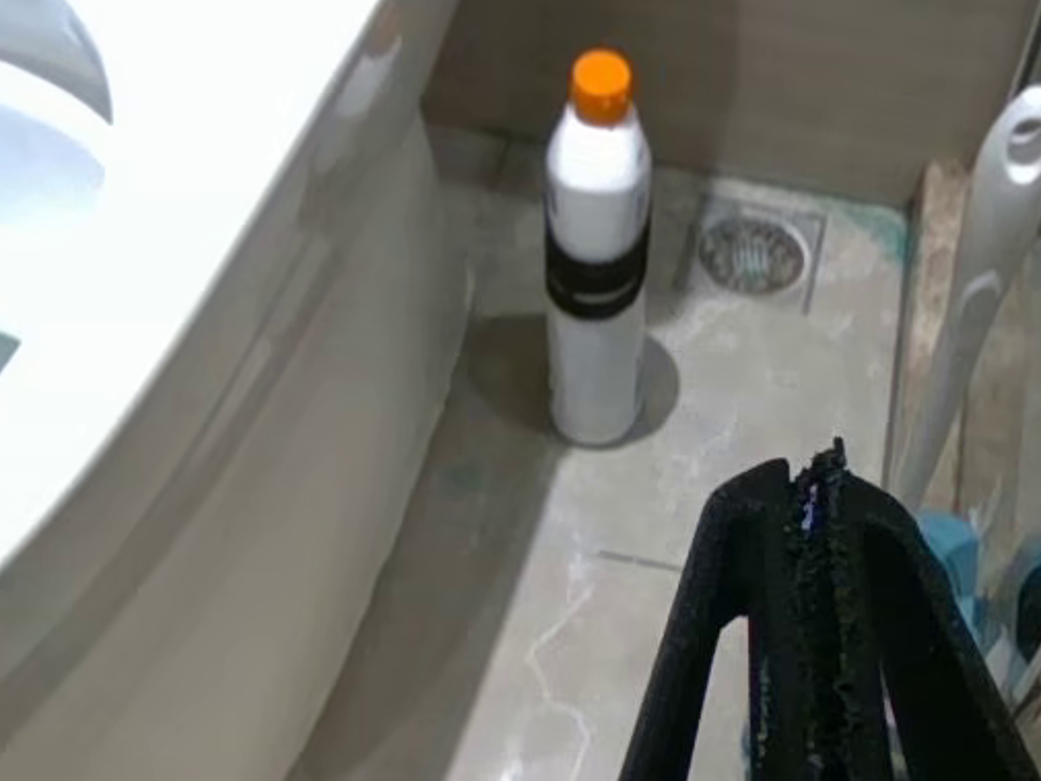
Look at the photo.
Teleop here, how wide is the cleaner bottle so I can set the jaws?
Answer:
2.3 inches
